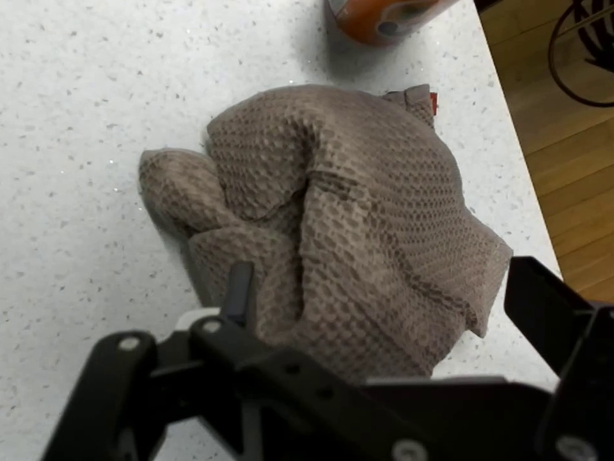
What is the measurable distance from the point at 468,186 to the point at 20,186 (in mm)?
242

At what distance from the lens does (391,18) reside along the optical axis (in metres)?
0.216

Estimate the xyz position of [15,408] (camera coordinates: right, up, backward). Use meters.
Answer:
(-0.154, -0.094, -0.244)

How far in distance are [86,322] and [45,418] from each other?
0.186 feet

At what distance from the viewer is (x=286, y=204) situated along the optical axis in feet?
0.677

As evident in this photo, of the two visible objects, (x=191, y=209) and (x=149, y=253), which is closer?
(x=191, y=209)

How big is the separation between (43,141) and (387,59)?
18.5cm

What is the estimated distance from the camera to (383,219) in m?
0.186

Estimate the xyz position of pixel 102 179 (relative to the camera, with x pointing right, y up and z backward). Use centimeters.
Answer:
(-10.6, 2.6, -23.9)

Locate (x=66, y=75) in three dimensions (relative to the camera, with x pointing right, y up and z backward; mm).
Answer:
(-121, 78, -232)

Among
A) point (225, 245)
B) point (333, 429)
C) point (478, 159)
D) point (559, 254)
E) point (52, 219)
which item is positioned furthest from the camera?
point (559, 254)

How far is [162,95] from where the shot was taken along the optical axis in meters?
0.241

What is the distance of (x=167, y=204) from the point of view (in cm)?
22.4

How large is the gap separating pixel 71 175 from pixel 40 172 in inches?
0.58

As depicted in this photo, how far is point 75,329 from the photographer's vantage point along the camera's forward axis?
24.5 centimetres

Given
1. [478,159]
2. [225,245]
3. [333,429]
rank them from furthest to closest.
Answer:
[478,159]
[225,245]
[333,429]

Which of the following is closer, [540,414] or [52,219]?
[540,414]

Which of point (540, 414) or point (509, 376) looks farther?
point (509, 376)

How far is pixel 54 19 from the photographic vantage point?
0.749ft

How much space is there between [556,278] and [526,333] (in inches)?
0.82

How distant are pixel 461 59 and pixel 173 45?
158 mm

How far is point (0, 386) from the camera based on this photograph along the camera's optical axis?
24.1 centimetres

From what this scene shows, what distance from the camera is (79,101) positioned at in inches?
9.21
